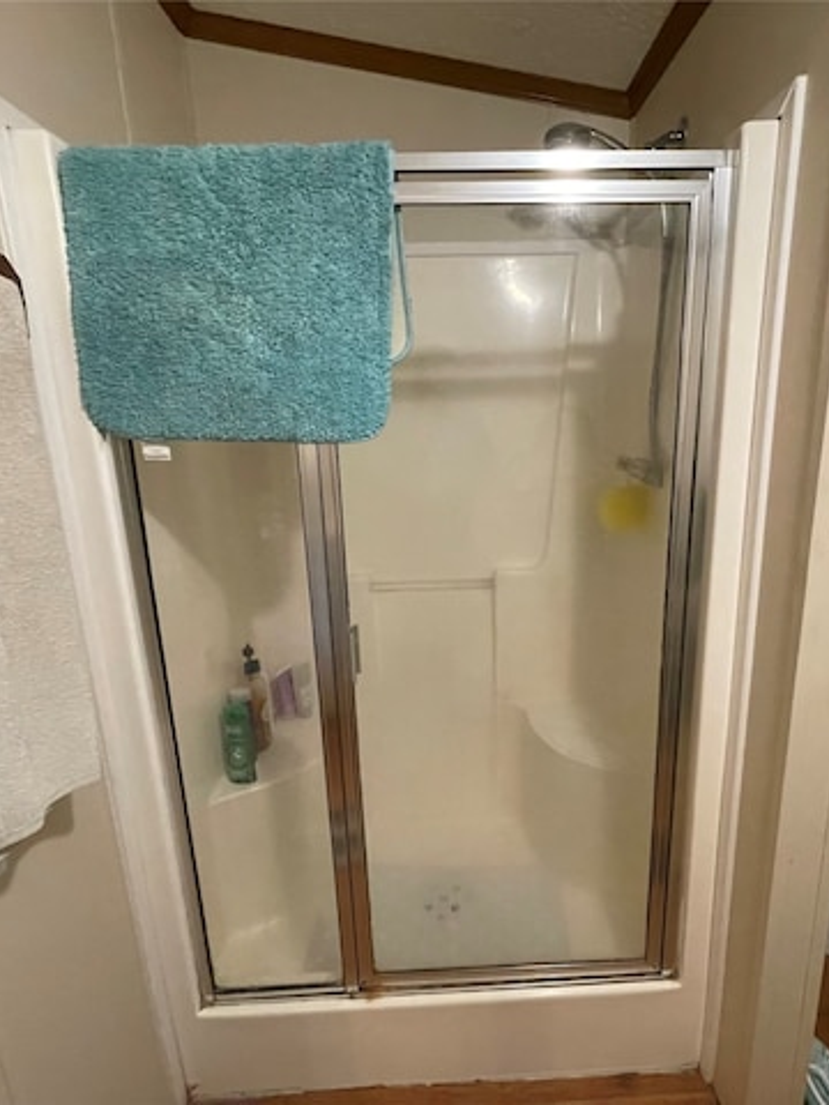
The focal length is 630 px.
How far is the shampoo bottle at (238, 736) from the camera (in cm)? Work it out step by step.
Edges: (235, 689), (241, 785)
Actual size ≈ 24.1 cm
Apparent size = √((241 − 235)² + (785 − 689)²) = 96 px
Depth = focal length × actual size / apparent size = 630 × 24.1 / 96 = 158.2 cm
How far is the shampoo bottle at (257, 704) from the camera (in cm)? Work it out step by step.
Edges: (247, 643), (268, 747)
Actual size ≈ 28.5 cm
Apparent size = √((268 − 247)² + (747 − 643)²) = 106 px
Depth = focal length × actual size / apparent size = 630 × 28.5 / 106 = 169.4 cm
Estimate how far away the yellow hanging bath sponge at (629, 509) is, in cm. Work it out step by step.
Edges: (597, 506), (654, 506)
Actual size ≈ 16.0 cm
Apparent size = 654 − 597 = 57 px
Depth = focal length × actual size / apparent size = 630 × 16.0 / 57 = 176.8 cm
